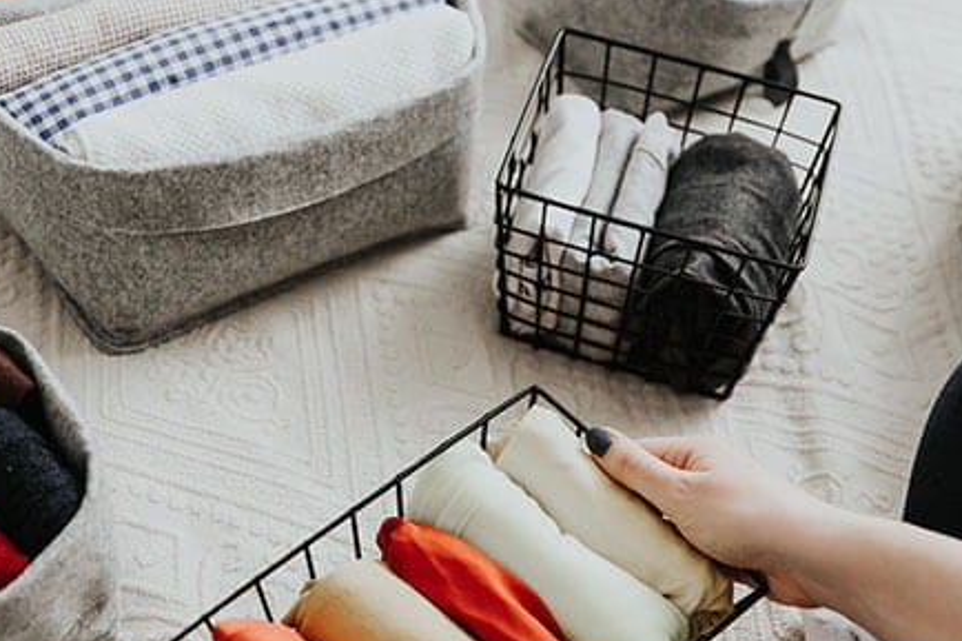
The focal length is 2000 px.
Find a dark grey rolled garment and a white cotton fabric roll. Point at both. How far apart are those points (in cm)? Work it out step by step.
Dark grey rolled garment: pixel (712, 262), depth ≈ 126.7 cm
White cotton fabric roll: pixel (154, 14), depth ≈ 133.3 cm
Offset in the image plane ≈ 40.4 cm
Depth offset = 133.3 - 126.7 = 6.6 cm
Straight-line distance = √(offset in the image plane² + depth offset²) = √(40.4² + 6.6²) = 40.9 cm
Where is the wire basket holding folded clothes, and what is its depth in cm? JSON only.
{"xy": [655, 265], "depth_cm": 127.9}
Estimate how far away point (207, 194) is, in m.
1.237
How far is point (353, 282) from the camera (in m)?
1.396
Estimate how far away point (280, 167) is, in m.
1.253
